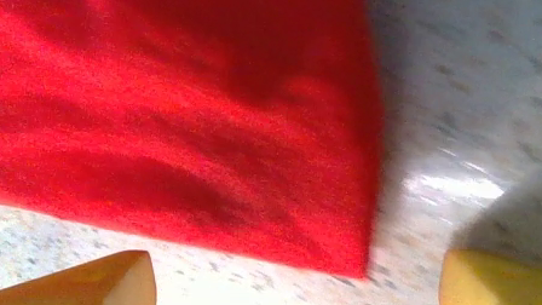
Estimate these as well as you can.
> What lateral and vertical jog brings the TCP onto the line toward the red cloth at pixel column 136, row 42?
Left: 2.6 centimeters and up: 4.6 centimeters
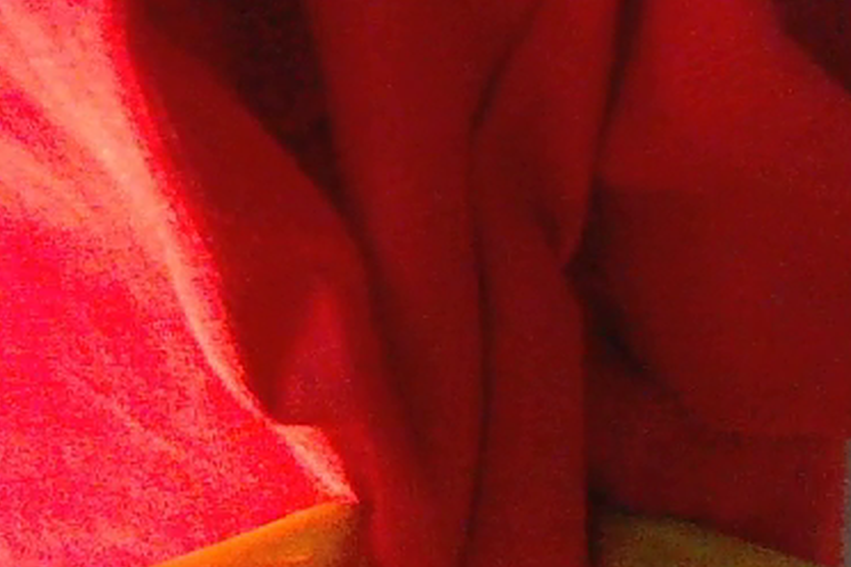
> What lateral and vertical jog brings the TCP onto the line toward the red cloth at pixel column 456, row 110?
Left: 0.2 centimeters and up: 5.1 centimeters
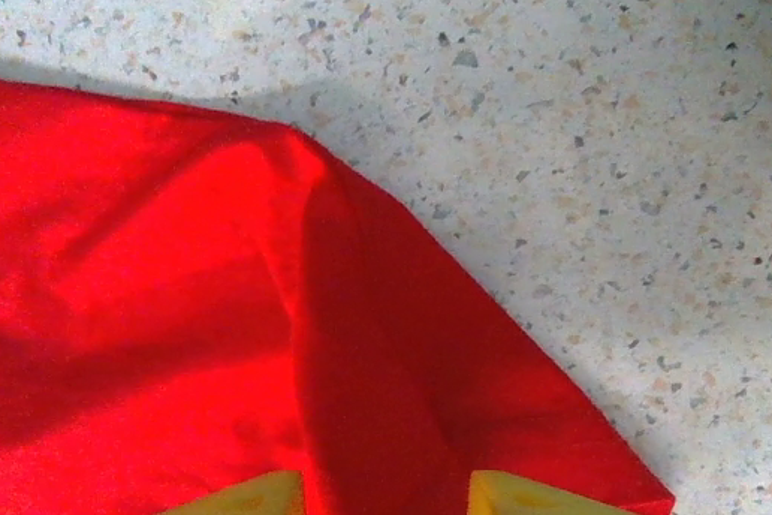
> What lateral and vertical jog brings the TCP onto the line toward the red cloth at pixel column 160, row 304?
Left: 5.4 centimeters and up: 0.6 centimeters
